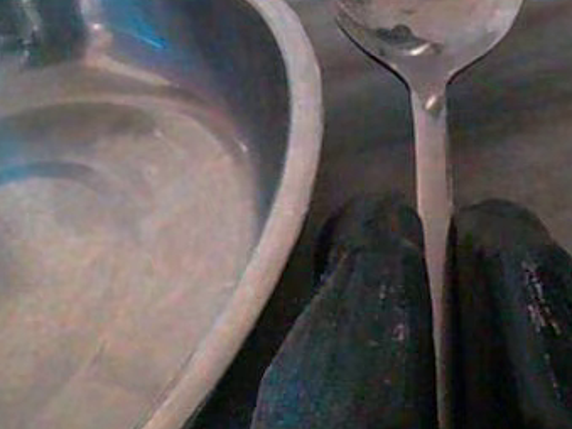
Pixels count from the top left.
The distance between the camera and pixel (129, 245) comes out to 14.1 centimetres.
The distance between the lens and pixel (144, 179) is 15.1 centimetres.
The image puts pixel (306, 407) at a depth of 6.2 centimetres.
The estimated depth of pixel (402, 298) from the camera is 7.1 centimetres.
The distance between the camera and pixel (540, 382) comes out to 6.2 centimetres.
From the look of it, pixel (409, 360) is 6.5 centimetres from the camera.
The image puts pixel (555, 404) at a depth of 6.0 centimetres.
